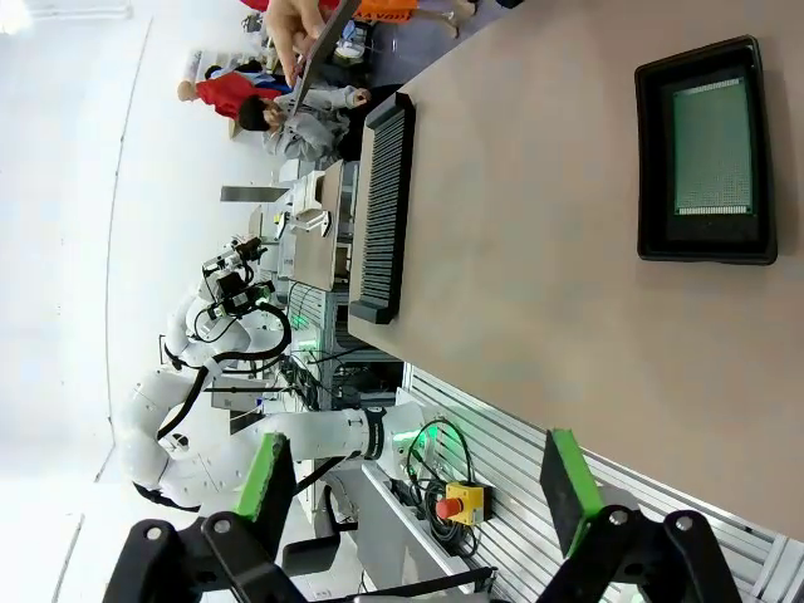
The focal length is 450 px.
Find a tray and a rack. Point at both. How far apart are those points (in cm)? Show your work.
Tray: pixel (652, 165), depth: about 35.3 cm
Rack: pixel (386, 207), depth: about 93.2 cm
Difference across the image: about 27.5 cm
Depth difference = 93.2 - 35.3 = 57.9 cm
Total distance = sqrt(difference across the image^2 + depth difference^2) = sqrt(27.5^2 + 57.9^2) = 64.1 cm
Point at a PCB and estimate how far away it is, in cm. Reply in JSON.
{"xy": [715, 150], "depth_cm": 30.2}
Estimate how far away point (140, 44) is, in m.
3.997
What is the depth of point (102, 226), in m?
4.321
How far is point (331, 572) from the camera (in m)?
2.985
